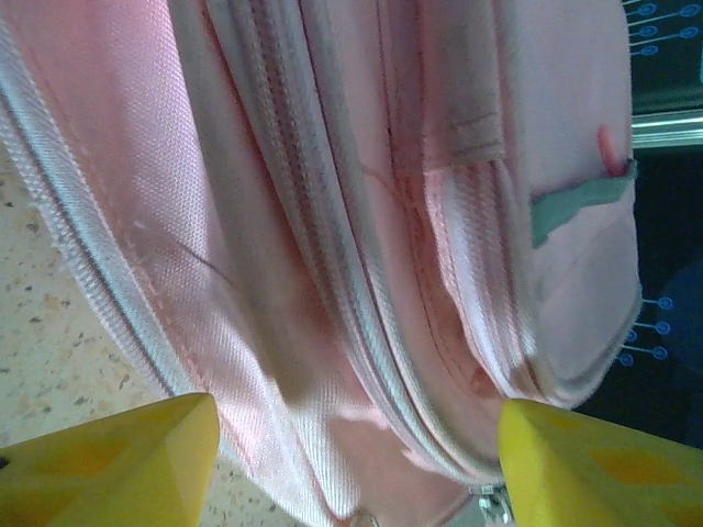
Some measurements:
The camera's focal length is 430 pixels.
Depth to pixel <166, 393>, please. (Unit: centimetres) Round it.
It's roughly 13 centimetres from the lens.
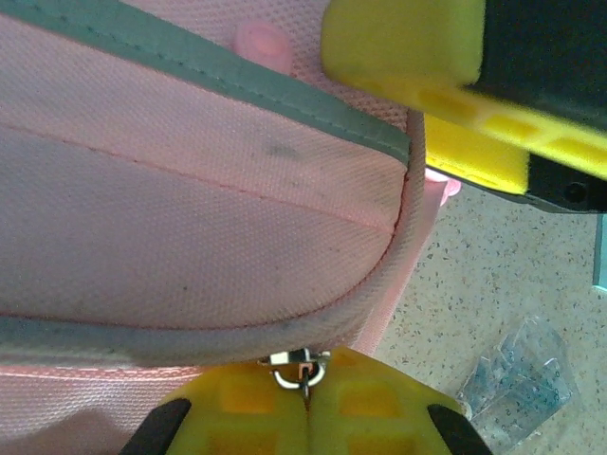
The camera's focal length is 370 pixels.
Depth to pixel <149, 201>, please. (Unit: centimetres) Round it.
It's roughly 7 centimetres from the lens.
